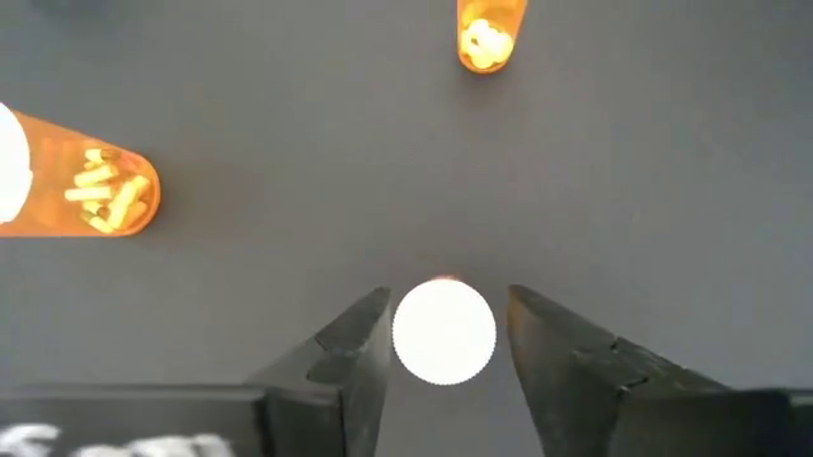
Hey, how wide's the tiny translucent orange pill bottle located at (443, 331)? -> 29mm.
